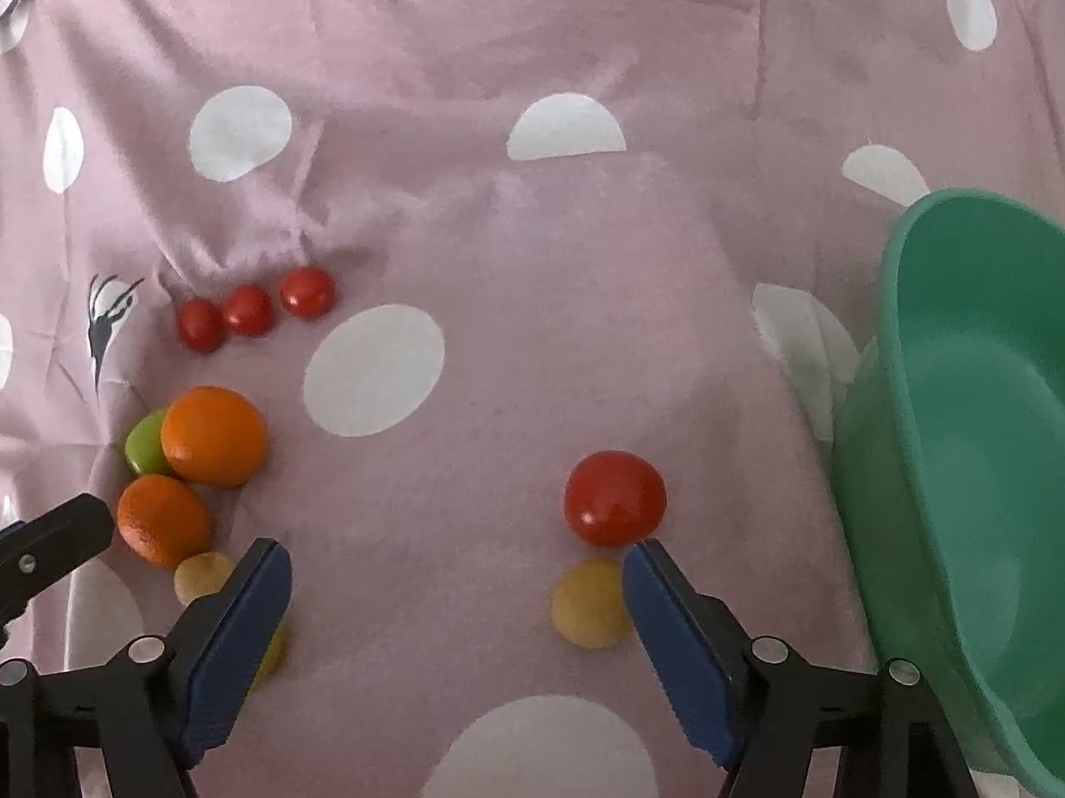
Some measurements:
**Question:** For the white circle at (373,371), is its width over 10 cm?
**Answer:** No.

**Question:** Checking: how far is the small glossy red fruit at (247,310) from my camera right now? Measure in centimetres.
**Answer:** 24.8

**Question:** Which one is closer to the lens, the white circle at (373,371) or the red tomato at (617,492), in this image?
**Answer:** red tomato

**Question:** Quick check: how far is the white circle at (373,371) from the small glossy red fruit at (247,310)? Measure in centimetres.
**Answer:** 8.1

